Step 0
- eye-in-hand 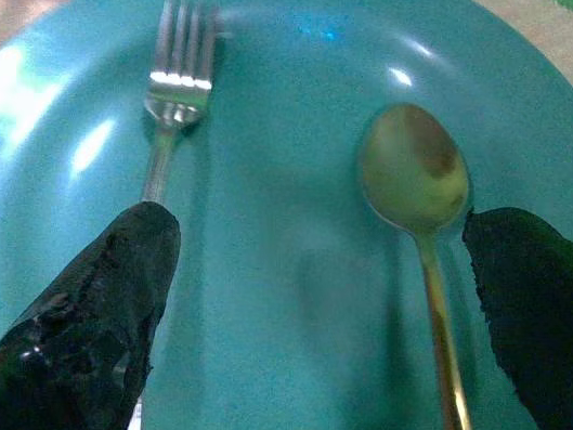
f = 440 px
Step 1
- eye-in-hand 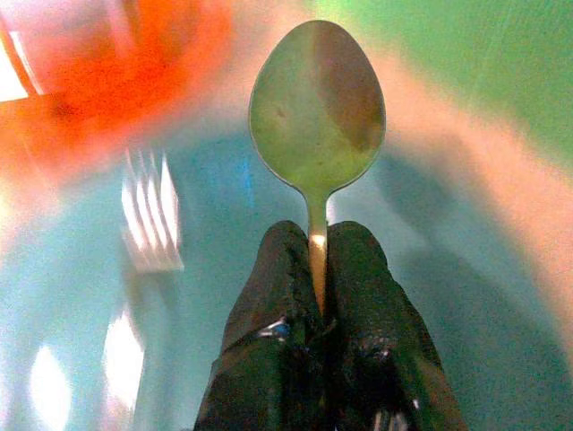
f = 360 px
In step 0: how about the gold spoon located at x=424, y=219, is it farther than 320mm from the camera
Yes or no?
No.

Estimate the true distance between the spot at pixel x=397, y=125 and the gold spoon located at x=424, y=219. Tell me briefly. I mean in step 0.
38mm or so.

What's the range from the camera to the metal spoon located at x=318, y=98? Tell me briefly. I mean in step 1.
I'd say 115mm.

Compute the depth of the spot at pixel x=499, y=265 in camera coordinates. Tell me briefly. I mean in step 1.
The depth is 139mm.

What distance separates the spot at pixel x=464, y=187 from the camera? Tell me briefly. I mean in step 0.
Maybe 145mm.

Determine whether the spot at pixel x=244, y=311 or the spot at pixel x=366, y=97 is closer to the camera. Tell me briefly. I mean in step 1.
The spot at pixel x=244, y=311, by the look of it.

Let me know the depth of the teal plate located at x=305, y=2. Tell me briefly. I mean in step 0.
I'd say 174mm.

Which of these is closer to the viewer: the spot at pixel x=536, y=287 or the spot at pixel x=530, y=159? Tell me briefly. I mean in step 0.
The spot at pixel x=536, y=287.

